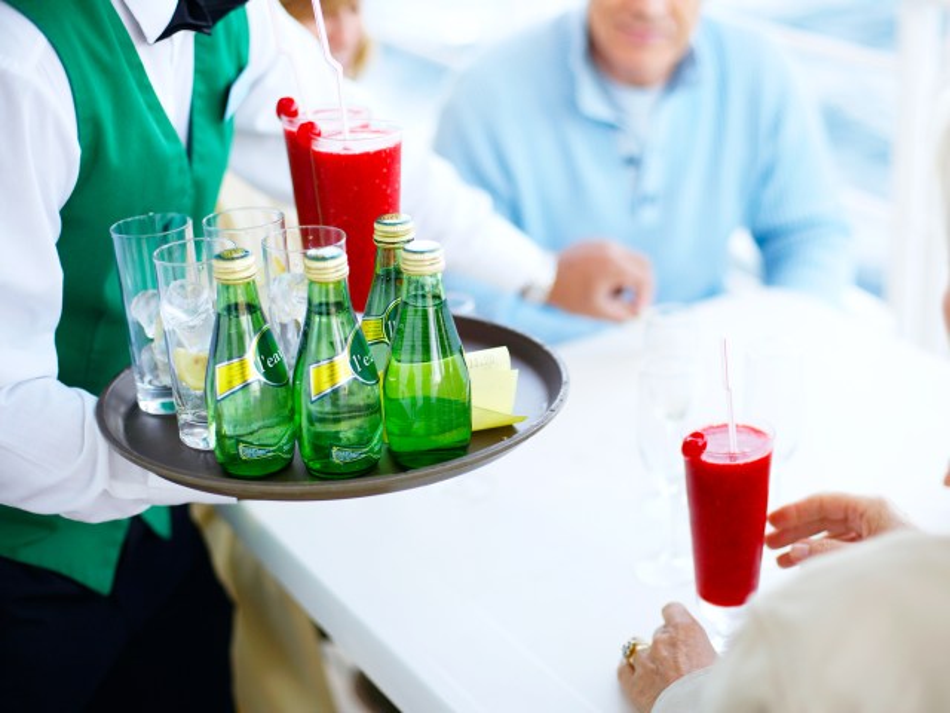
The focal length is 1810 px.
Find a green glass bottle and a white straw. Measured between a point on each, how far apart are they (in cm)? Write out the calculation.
Green glass bottle: pixel (336, 378), depth: about 134.2 cm
White straw: pixel (729, 400), depth: about 139.2 cm
Difference across the image: about 30.0 cm
Depth difference = 139.2 - 134.2 = 5.0 cm
Straight-line distance = sqrt(difference across the image^2 + depth difference^2) = sqrt(30.0^2 + 5.0^2) = 30.4 cm
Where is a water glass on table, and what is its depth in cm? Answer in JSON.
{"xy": [665, 435], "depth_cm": 159.2}
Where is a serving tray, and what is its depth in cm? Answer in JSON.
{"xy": [385, 476], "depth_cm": 136.1}
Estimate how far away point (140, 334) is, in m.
1.500
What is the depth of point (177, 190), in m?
1.576
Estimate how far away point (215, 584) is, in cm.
195.7
